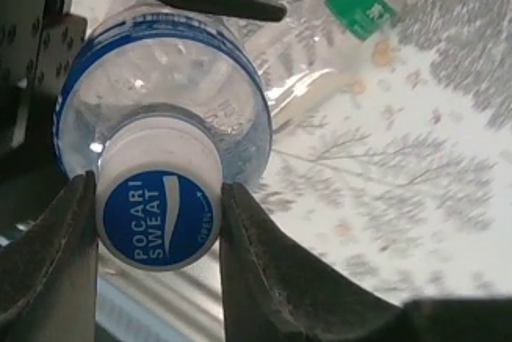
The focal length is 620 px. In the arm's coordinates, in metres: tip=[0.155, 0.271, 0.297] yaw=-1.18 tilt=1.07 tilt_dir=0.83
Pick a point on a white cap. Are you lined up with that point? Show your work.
White cap: pixel (158, 168)
Where the gripper would land if lowered straight down: (163, 191)
Offset right in the picture ≈ 0.012 m
Offset up in the picture ≈ 0.006 m
Picture right, in the arm's axes = (cos(yaw), sin(yaw)) = (cos(-1.18), sin(-1.18)) = (0.381, -0.925)
Picture up, in the arm's axes = (-sin(yaw), cos(yaw)) = (0.925, 0.381)
Move = offset right × picture right + offset up × picture up = 0.012 × (0.381, -0.925) + 0.006 × (0.925, 0.381) = (0.010, -0.009) m
Goal = tip + move = (0.155, 0.271) + (0.010, -0.009) = (0.165, 0.262) m
Length of the move = √(0.010² + (-0.009)²) = 0.013 m
Lined up (within 0.02 m)? 0.013 < 0.02, so yes
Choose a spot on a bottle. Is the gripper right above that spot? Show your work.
Bottle: pixel (309, 55)
Where the gripper would land if lowered straight down: (163, 191)
Offset right in the picture ≈ -0.094 m (as if seen from straight overhead; perspective puts the point's pixel right of the landing spot)
Offset up in the picture ≈ 0.072 m
Picture right, in the arm's axes = (cos(yaw), sin(yaw)) = (cos(-1.18), sin(-1.18)) = (0.381, -0.925)
Picture up, in the arm's axes = (-sin(yaw), cos(yaw)) = (0.925, 0.381)
Move = offset right × picture right + offset up × picture up = -0.094 × (0.381, -0.925) + 0.072 × (0.925, 0.381) = (0.031, 0.114) m
Goal = tip + move = (0.155, 0.271) + (0.031, 0.114) = (0.186, 0.385) m
Length of the move = √(0.031² + 0.114²) = 0.118 m
Lined up (within 0.02 m)? 0.118 ≥ 0.02, so no
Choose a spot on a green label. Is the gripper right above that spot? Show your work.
Green label: pixel (353, 3)
Where the gripper would land if lowered straight down: (163, 191)
Offset right in the picture ≈ -0.044 m (as if seen from straight overhead; perspective puts the point's pixel right of the landing spot)
Offset up in the picture ≈ 0.095 m
Picture right, in the arm's axes = (cos(yaw), sin(yaw)) = (cos(-1.18), sin(-1.18)) = (0.381, -0.925)
Picture up, in the arm's axes = (-sin(yaw), cos(yaw)) = (0.925, 0.381)
Move = offset right × picture right + offset up × picture up = -0.044 × (0.381, -0.925) + 0.095 × (0.925, 0.381) = (0.071, 0.077) m
Goal = tip + move = (0.155, 0.271) + (0.071, 0.077) = (0.226, 0.348) m
Length of the move = √(0.071² + 0.077²) = 0.105 m
Lined up (within 0.02 m)? 0.105 ≥ 0.02, so no
